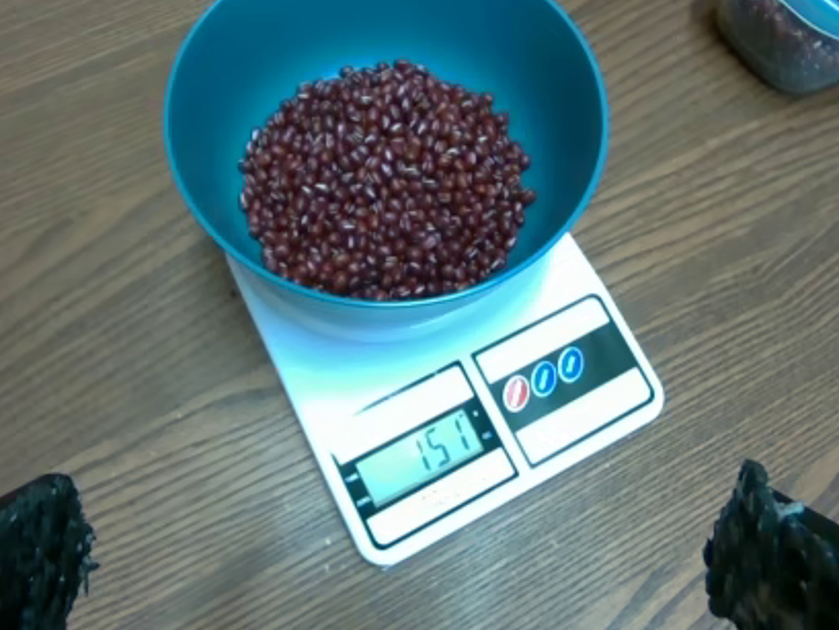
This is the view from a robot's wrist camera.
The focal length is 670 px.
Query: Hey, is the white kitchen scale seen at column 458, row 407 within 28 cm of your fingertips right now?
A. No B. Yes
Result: B. Yes
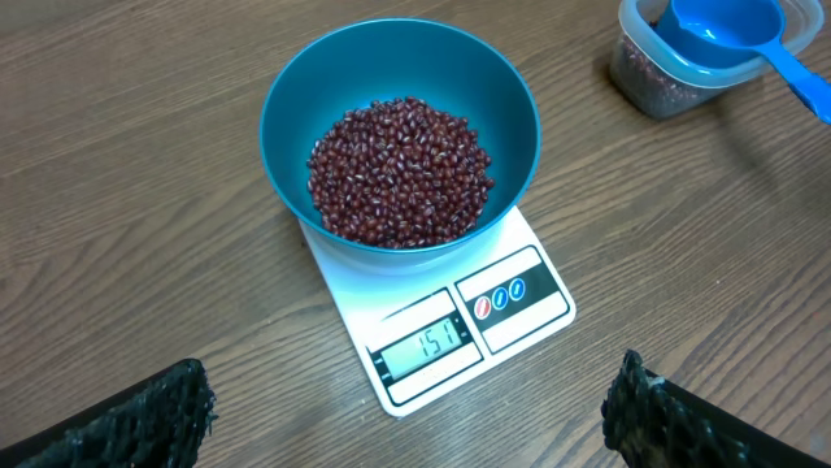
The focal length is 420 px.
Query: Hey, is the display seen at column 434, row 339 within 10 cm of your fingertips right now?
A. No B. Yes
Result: A. No
